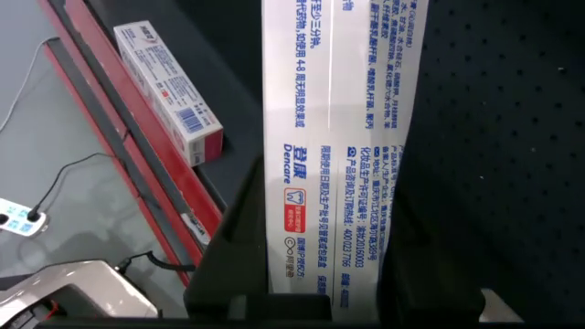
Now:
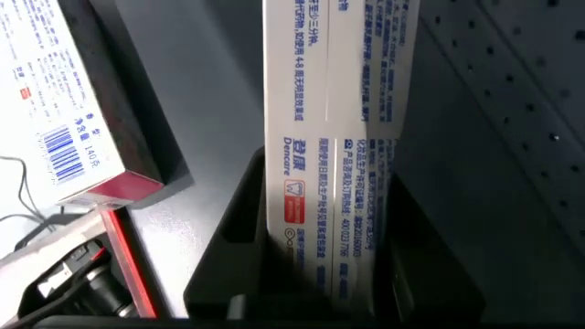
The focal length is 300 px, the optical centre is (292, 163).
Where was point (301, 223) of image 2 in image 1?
moved
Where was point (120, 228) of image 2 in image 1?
[197, 176]
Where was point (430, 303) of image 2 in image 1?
on the gripper
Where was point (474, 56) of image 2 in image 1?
hidden
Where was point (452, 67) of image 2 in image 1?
hidden
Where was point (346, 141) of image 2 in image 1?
moved
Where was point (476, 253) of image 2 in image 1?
hidden
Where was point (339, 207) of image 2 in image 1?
moved
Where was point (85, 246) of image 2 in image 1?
[34, 306]
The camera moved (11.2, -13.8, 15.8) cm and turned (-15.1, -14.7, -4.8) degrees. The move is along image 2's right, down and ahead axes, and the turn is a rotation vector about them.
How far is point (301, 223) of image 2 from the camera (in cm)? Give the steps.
Same point in image 1: it moved, so can't triangulate
Depth ~ 7.8 cm
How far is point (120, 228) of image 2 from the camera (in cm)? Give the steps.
Same point in image 1: (197, 176)
Lens distortion: small
Corrected for the turn = (197, 176) rotated by (15.1, 14.7, 4.8) degrees = (278, 92)
Disparity in x = 278 - 120 = 158 px
Pixels from centre = 278 - 292 = -14 px
Depth = (focal length * move right - pixels from centre * move ahead) / disparity = (300 * 11.2 - (-14) * 15.8) / 158 = (3360 - (-221.2)) / 158 = 3581.2 / 158 = 22.7 cm
